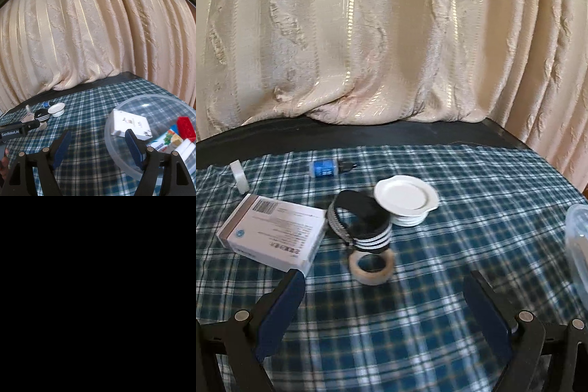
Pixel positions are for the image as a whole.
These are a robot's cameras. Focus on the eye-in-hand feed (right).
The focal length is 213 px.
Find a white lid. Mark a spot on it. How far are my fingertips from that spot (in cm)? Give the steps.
Where the fingertips would meet: at (382, 268), depth ≈ 13.1 cm
White lid: at (405, 199), depth ≈ 21.0 cm
Forward = object depth - fingertip depth = 21.0 - 13.1 = 7.9 cm
Right of the fingertips ≈ 2.3 cm
Down from the fingertips ≈ -4.8 cm
Straight-line distance = sqrt(forward^2 + right^2 + down^2) = sqrt(7.9^2 + 2.3^2 + (-4.8)^2) = 9.5 cm
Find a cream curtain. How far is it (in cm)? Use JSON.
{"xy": [368, 55], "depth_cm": 32.6}
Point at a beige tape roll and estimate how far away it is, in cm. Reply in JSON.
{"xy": [371, 263], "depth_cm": 17.8}
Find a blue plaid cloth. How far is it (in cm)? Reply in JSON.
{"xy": [450, 220], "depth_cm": 22.2}
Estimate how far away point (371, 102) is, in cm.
37.2
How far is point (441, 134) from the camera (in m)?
0.383
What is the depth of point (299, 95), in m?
0.344
